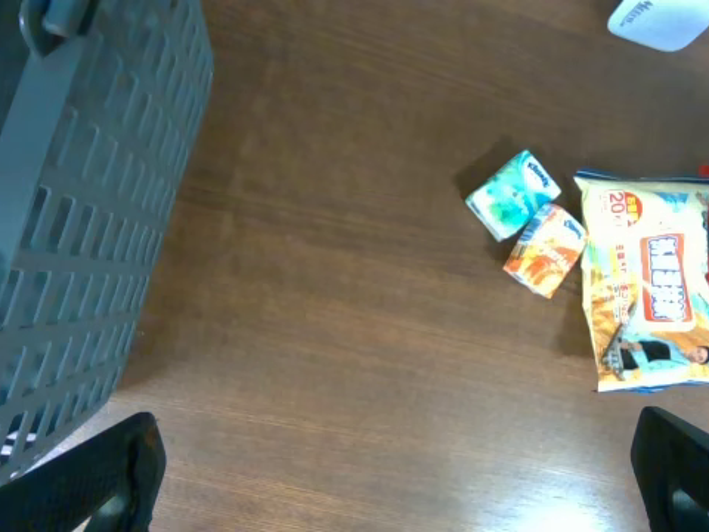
* **the grey slatted basket @ x=64, y=235 left/right of gripper:** Left
* **fingers to the grey slatted basket @ x=64, y=235 forward along the gripper's pointing direction:** 13.8 cm
